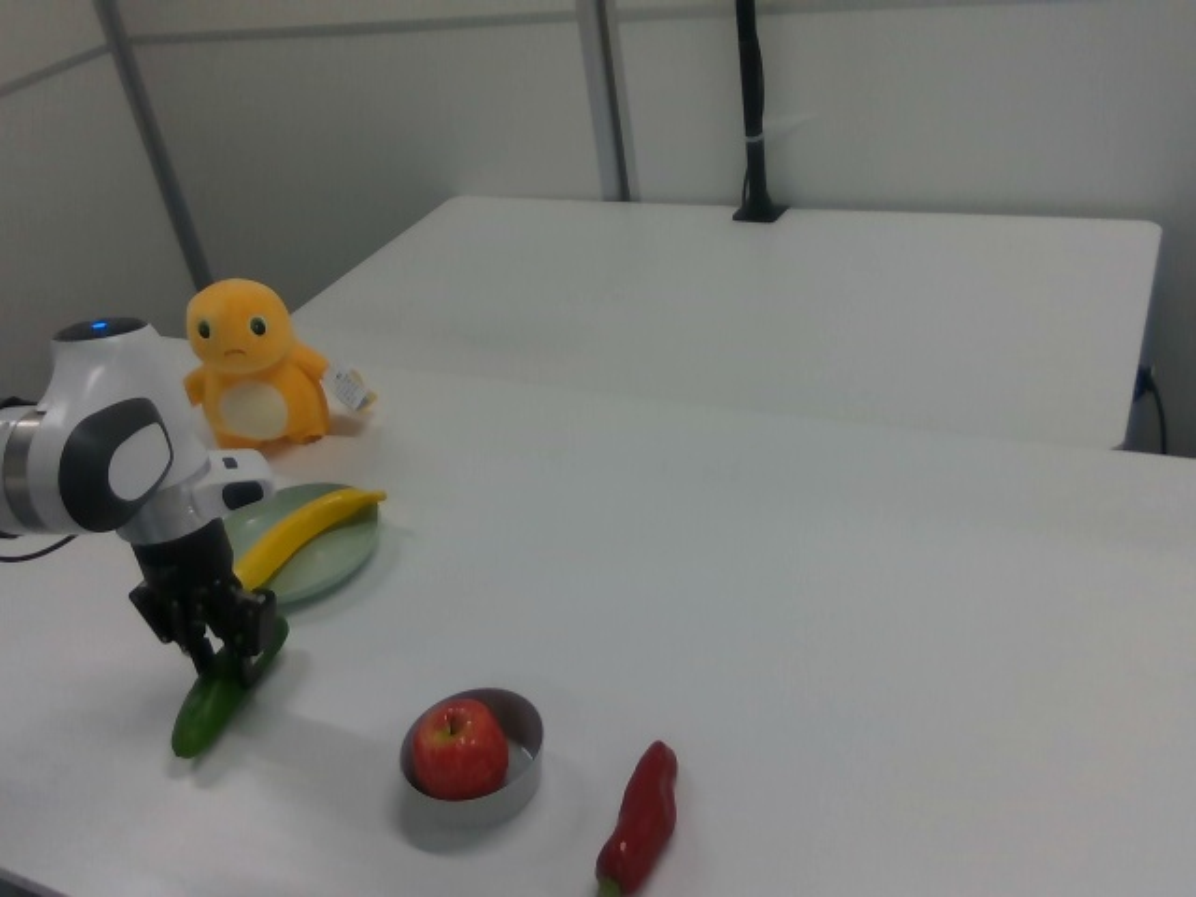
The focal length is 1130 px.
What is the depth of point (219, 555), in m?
0.969
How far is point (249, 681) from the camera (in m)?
1.032
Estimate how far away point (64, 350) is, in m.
0.847
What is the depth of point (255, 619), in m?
0.980
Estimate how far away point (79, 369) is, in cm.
83.6
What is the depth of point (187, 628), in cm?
101.5
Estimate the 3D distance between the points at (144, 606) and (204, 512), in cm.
14.8
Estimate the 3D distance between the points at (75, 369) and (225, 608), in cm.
25.6
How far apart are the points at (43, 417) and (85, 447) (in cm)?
4.3
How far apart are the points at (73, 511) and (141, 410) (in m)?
0.092
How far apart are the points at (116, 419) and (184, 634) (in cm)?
26.8
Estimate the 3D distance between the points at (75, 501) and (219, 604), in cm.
21.6
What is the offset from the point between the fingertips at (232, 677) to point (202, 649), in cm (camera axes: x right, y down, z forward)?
-2.5, -2.7, -0.8
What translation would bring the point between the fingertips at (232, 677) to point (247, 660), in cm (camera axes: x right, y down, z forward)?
2.4, -2.2, -3.2
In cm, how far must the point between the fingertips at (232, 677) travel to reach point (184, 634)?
6.8
